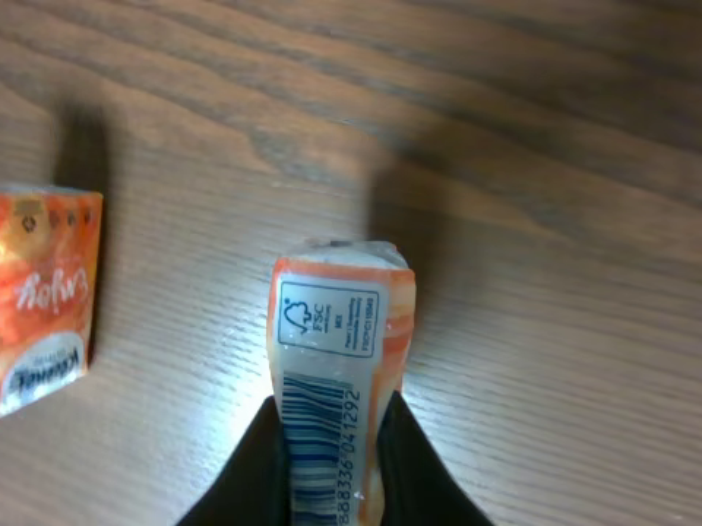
Tell me the distance from the viewpoint to the spot at (x=458, y=472).
1: 11.5 cm 2: 7.9 cm 3: 16.7 cm 4: 24.2 cm
Answer: 3
How distant is the spot at (x=322, y=478) from the spot at (x=686, y=92)?
1: 22.9 cm 2: 14.6 cm
Answer: 2
At what distance from the camera does the spot at (x=609, y=88) appear?
1: 14.1 cm 2: 21.7 cm
Answer: 1
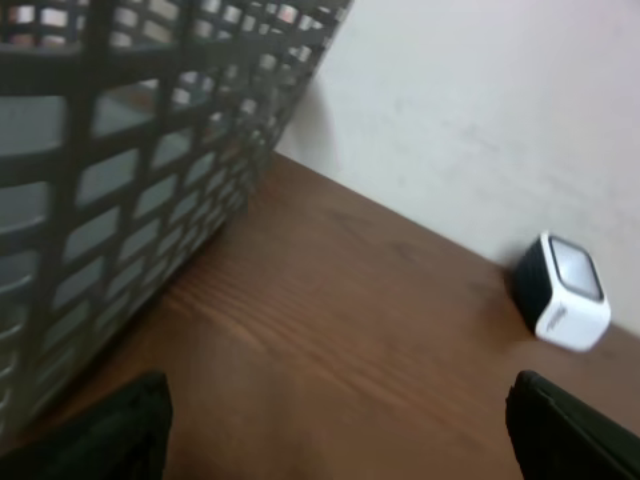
Tell me the distance from the viewpoint to the spot at (x=106, y=452).
1: 3.9 cm 2: 2.1 cm 3: 7.1 cm
Answer: 3
How distant is the spot at (x=152, y=228) from the spot at (x=512, y=267)?
1: 56.8 cm 2: 112.7 cm
Answer: 1
At what distance from the camera does the spot at (x=484, y=411) appear?
1: 20.2 cm 2: 36.4 cm 3: 65.5 cm 4: 118.0 cm
Answer: 2
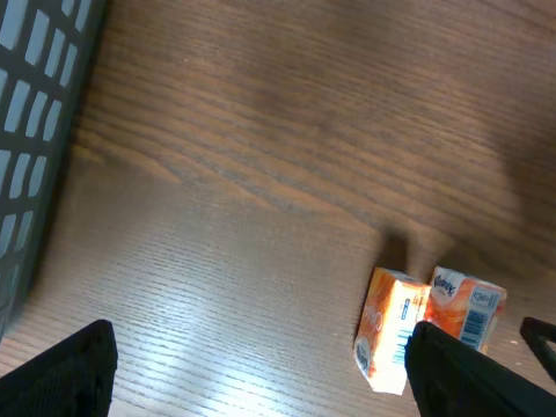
Tell me the distance from the viewpoint to the spot at (x=550, y=249).
1: 30.9 cm 2: 62.7 cm 3: 44.0 cm 4: 89.3 cm
Answer: 1
How distant is the spot at (x=519, y=80) from the spot at (x=350, y=392)?
1: 28.0 cm 2: 16.6 cm 3: 47.3 cm
Answer: 1
At what distance from the camera does the spot at (x=519, y=80) appear?
1: 56.2 cm 2: 30.3 cm 3: 16.4 cm
Answer: 2
